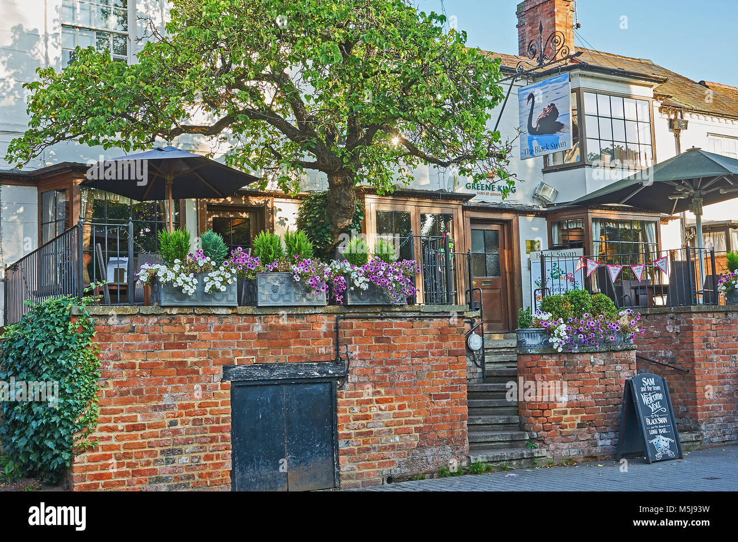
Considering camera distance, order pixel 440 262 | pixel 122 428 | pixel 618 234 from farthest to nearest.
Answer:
pixel 618 234
pixel 440 262
pixel 122 428

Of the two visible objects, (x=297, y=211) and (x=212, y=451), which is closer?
(x=212, y=451)

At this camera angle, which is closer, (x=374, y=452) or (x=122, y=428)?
(x=122, y=428)

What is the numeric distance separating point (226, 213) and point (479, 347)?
4692 millimetres

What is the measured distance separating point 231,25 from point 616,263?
9.46 meters

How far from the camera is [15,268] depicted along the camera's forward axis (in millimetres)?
9961

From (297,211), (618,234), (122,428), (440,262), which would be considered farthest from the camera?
(618,234)

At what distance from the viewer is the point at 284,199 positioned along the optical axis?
12.6 metres

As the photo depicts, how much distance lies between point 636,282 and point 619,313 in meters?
2.42

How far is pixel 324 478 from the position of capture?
8.34 meters

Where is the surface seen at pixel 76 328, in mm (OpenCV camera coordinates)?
(-2868, 560, 7250)

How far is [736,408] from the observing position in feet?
38.3

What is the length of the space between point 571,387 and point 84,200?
7457mm

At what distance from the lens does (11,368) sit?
25.9ft

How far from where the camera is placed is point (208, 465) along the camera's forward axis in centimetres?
770

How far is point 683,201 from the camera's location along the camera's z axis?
45.7 ft

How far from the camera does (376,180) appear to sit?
11523 mm

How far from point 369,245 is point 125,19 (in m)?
5.41

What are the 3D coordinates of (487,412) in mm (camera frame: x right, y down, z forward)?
(1662, 1980, 10320)

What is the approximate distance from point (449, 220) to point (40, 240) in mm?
6974

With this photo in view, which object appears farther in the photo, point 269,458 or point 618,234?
point 618,234

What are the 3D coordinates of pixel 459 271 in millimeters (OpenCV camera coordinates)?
(1679, 5, 13695)

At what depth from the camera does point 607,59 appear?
1827 cm
